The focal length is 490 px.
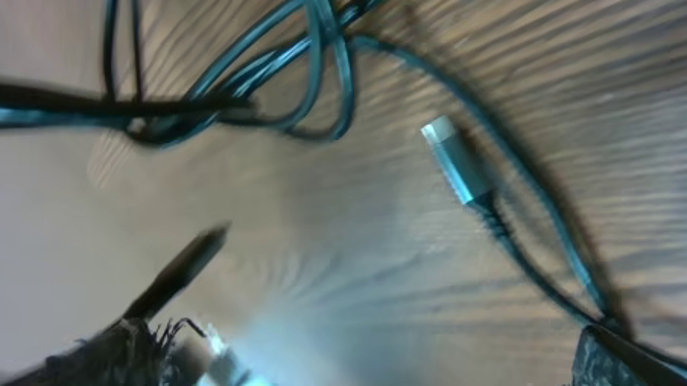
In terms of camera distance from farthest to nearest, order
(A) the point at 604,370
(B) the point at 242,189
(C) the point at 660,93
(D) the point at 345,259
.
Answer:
(B) the point at 242,189
(D) the point at 345,259
(C) the point at 660,93
(A) the point at 604,370

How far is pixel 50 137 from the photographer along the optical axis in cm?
80.5

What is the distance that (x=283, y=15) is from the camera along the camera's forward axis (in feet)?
0.594

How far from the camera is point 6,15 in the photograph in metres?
0.499

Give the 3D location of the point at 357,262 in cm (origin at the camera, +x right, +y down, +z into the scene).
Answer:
(0.8, 3.7, 27.2)

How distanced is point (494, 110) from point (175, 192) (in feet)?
1.204

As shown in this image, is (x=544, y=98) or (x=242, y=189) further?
(x=242, y=189)

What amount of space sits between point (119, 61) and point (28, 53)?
270 millimetres

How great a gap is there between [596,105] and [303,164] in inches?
6.03

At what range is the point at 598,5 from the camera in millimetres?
102

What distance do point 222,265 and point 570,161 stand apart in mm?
416

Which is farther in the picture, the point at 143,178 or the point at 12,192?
the point at 12,192

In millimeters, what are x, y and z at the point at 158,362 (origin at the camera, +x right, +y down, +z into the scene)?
(-34, 31, 94)

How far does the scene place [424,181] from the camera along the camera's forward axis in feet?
0.604

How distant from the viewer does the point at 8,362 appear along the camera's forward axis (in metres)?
0.780

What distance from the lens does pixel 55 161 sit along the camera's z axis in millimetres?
811

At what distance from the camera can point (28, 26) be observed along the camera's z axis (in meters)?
0.469

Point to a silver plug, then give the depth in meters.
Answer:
(449,158), 0.156 meters
